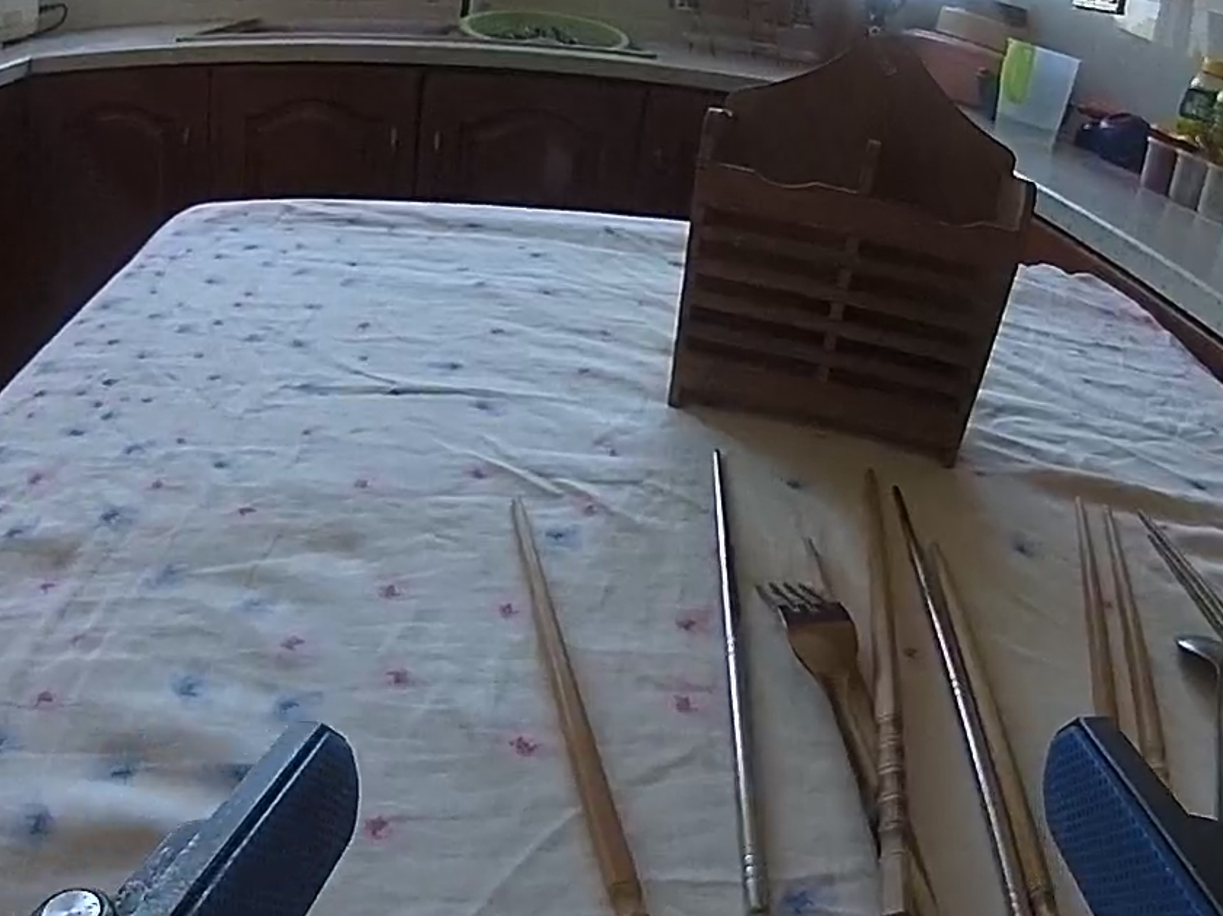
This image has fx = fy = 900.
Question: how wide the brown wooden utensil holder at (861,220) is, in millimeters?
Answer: Around 143 mm, I'd say.

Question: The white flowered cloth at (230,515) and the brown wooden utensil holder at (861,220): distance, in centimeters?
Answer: Around 27.7 cm, point to point.

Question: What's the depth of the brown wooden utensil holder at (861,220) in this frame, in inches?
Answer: Close to 14.4 in.

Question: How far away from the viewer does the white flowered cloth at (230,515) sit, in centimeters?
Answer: Approximately 29.1 cm.

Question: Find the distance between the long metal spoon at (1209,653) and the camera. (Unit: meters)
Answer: The long metal spoon at (1209,653) sits about 0.304 m away.

